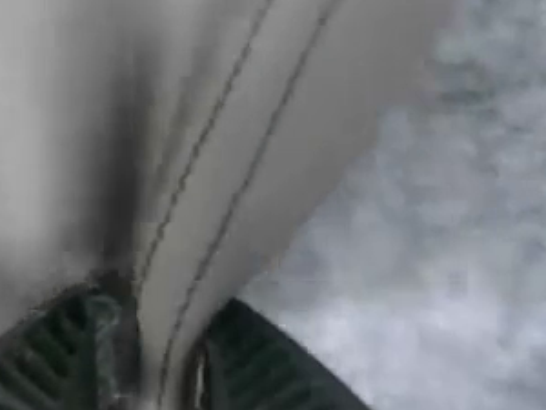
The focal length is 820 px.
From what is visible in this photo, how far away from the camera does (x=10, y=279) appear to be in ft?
0.401

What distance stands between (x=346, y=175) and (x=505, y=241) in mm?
26

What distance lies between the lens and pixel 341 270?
123mm

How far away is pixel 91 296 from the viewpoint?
0.402 ft

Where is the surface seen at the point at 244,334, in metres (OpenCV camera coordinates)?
(-0.004, 0.018, 0.117)

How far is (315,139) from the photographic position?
4.42 inches

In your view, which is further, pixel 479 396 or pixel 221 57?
pixel 479 396

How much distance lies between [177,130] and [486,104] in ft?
0.138

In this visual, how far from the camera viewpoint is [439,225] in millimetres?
121

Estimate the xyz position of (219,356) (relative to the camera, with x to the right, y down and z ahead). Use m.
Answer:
(-0.007, 0.021, 0.113)

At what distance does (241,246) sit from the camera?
0.119 metres

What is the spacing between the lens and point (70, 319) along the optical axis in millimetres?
117

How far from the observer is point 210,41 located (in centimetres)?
10.6

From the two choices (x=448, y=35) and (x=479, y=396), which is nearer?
(x=448, y=35)

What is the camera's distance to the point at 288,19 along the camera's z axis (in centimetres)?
10.5

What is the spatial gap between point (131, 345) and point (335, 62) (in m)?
0.053

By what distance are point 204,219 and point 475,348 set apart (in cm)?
4.7

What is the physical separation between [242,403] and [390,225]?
0.114 ft

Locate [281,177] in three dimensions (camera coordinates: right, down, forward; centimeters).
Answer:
(0.1, -0.4, 11.4)
